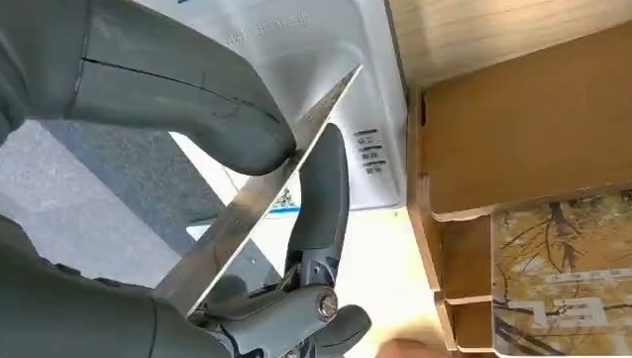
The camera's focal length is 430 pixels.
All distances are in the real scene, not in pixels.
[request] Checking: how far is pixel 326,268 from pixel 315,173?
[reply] That's roughly 3.1 cm.
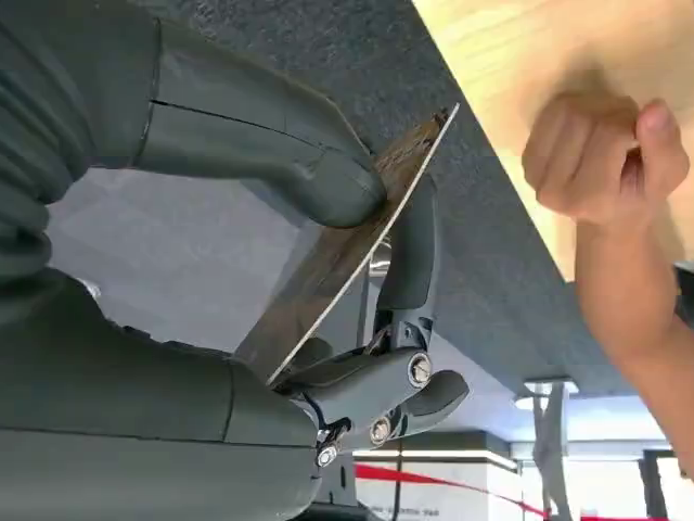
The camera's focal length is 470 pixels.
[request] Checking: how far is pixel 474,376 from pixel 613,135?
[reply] That's roughly 324.5 cm.
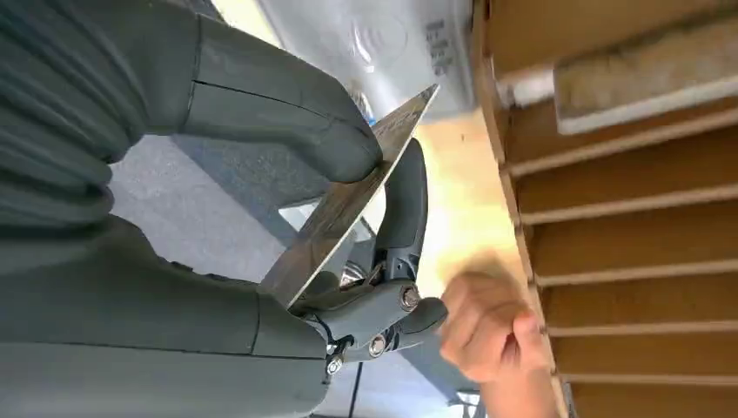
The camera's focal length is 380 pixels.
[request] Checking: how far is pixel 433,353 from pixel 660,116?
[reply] That's roughly 269.2 cm.
